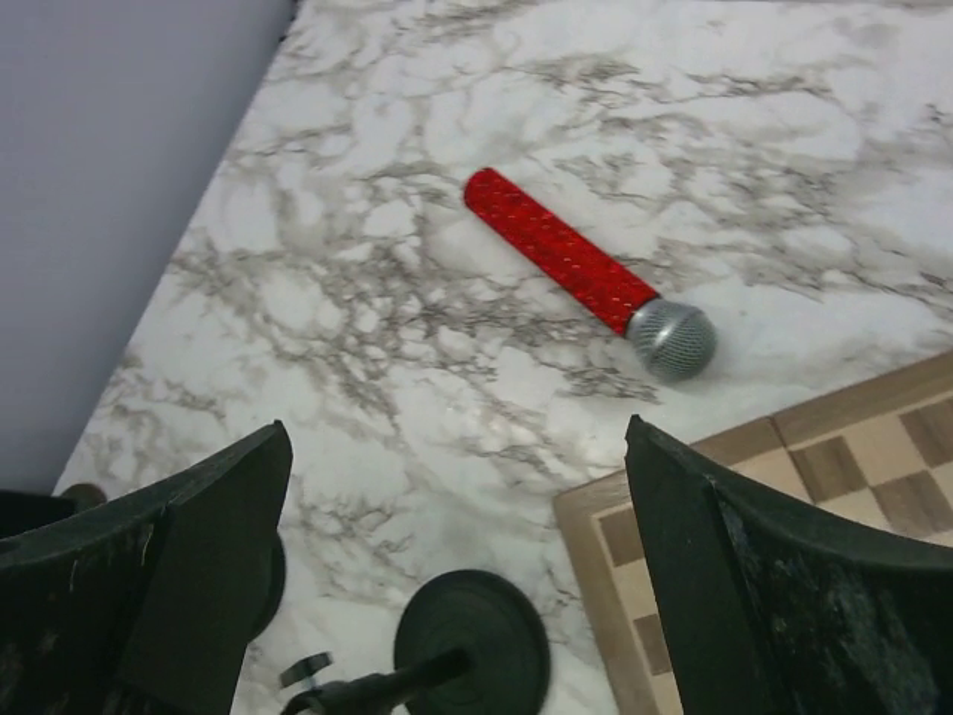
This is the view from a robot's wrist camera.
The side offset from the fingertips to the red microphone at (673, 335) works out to 4.9 in right.
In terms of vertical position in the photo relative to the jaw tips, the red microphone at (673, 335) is further up.
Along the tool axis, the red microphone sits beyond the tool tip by 6.2 in.
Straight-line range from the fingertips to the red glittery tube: 11.0 in.
